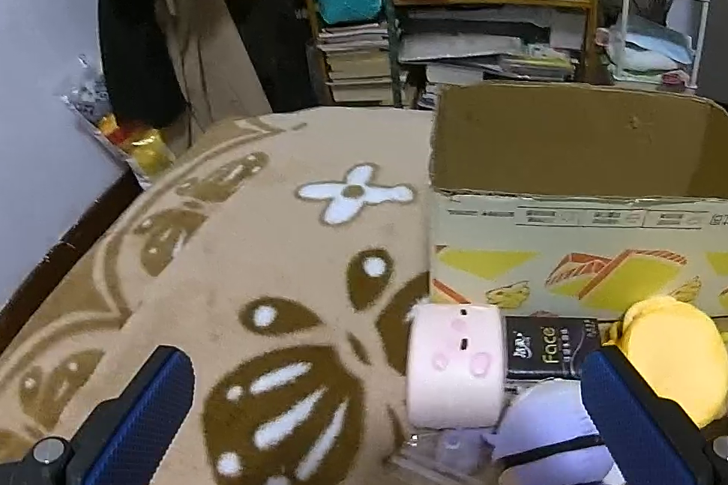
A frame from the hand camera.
Question: which way does the purple doll seen at [555, 466] move in the image to get to the black tissue pack seen at [543, 354], up or down?
Answer: up

Question: With the yellow plush seen at [682, 354] as the goal, is the required motion of the black tissue pack seen at [543, 354] to the left or to the right in the image?
Answer: right

Question: if the fingers only open to 3 cm, is the pink marshmallow plush seen at [455, 365] narrow enough for them? Reply YES or NO.
Answer: NO

Question: In the image, to move the open cardboard box seen at [607, 215] to the yellow plush seen at [682, 354], is the direction down or up?
Answer: down

Question: Quick one: in the image, is the pink marshmallow plush seen at [455, 365] right of the open cardboard box seen at [607, 215] or left of it?
Answer: left

Question: Which direction, right or left, would a robot push the purple doll seen at [555, 466] to get it to the yellow plush seen at [682, 354]?
Answer: right

